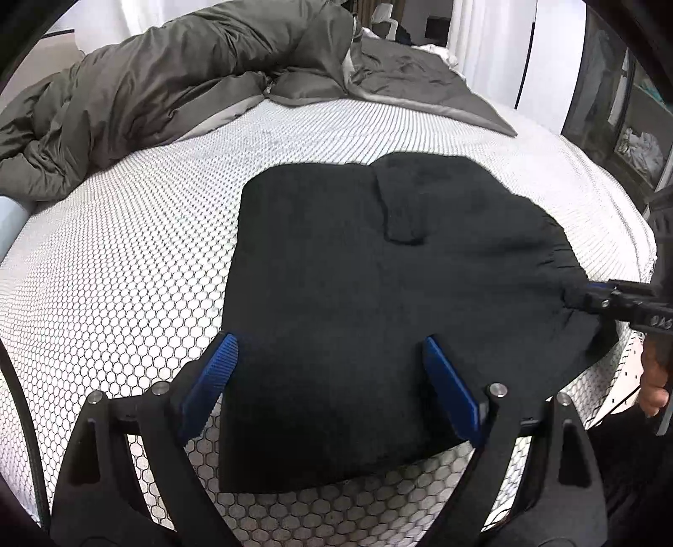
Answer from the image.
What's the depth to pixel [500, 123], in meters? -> roughly 0.494 m
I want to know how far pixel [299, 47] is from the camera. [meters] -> roughly 0.500 m
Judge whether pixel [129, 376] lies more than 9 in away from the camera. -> no
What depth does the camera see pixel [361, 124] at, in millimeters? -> roughly 444 mm
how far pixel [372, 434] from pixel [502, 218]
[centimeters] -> roughly 18.9 cm
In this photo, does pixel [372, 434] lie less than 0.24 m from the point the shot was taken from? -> yes
